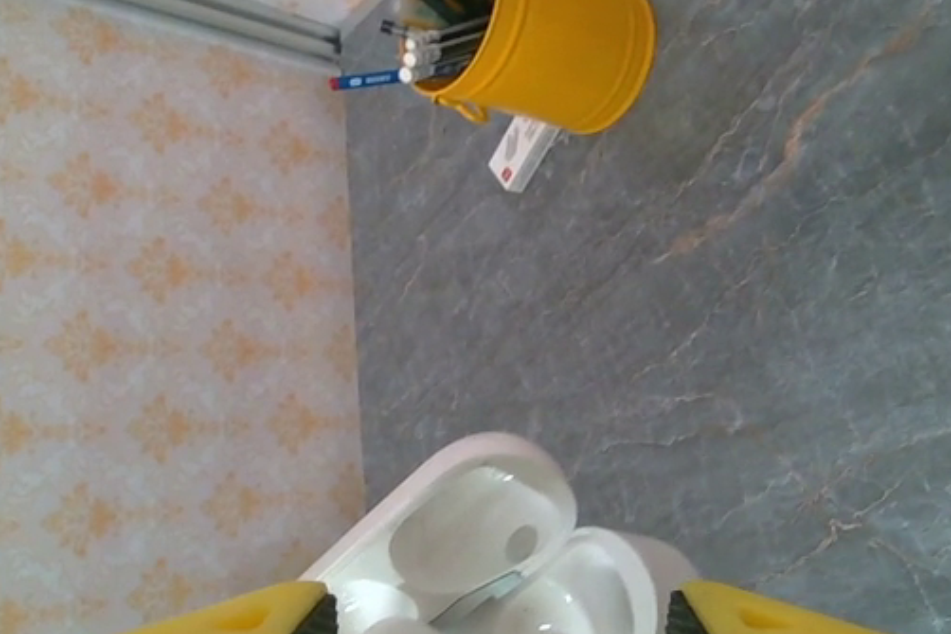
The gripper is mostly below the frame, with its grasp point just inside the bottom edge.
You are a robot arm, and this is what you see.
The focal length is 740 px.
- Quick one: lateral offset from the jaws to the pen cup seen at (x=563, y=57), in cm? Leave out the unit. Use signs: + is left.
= -3.4
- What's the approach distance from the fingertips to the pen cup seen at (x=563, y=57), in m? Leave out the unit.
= 0.352
